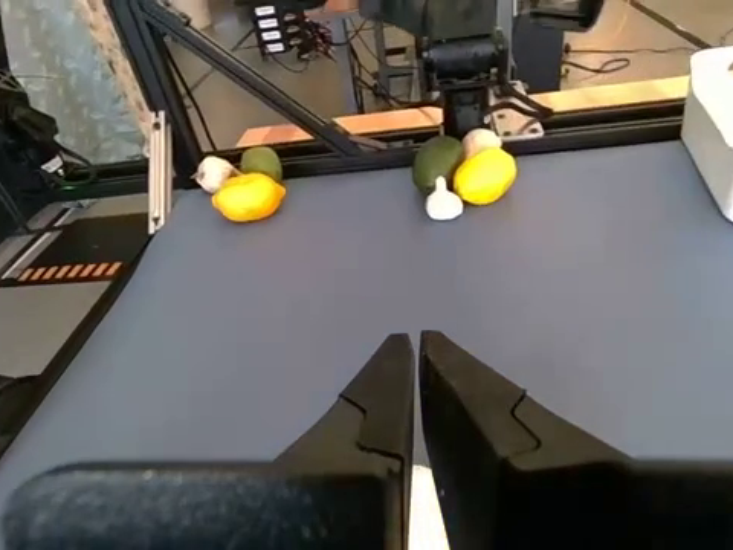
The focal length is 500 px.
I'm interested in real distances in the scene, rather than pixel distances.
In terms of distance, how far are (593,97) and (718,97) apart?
0.197 m

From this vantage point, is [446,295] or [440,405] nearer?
[440,405]

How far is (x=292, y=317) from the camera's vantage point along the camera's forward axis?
0.434 m

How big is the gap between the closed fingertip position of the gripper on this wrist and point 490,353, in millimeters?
274

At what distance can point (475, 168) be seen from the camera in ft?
1.665

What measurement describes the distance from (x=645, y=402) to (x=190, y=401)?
1.044ft

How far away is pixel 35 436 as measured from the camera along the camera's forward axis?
14.79 inches

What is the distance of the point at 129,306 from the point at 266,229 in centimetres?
16.3

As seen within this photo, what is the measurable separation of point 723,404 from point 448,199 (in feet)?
0.940

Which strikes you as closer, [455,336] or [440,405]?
[440,405]

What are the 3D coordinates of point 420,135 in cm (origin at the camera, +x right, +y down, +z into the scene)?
(7.0, -18.1, 65.0)

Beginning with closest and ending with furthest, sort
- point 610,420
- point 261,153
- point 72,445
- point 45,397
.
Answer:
point 610,420
point 72,445
point 45,397
point 261,153

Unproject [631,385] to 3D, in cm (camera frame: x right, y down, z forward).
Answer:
(17.4, 7.3, 32.9)

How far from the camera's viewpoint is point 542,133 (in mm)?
594

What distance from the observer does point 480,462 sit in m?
0.069

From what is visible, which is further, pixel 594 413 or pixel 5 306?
pixel 5 306

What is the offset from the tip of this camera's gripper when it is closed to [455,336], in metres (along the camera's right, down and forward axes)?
(0.061, 0.028, 0.277)

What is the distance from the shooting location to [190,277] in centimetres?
50.6

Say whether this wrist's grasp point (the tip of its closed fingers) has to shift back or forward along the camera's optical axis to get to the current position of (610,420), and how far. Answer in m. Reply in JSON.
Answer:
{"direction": "forward", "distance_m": 0.202}

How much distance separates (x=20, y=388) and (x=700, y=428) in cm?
49.9

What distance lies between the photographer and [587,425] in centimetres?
31.1

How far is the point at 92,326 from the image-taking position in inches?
18.30

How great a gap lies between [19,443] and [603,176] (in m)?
0.587

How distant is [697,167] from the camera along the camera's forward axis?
509mm

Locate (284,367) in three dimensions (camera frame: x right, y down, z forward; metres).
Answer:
(-0.064, 0.073, 0.390)

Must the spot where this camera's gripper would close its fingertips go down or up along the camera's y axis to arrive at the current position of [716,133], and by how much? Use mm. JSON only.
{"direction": "up", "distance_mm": 145}

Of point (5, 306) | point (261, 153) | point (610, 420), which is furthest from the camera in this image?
point (5, 306)
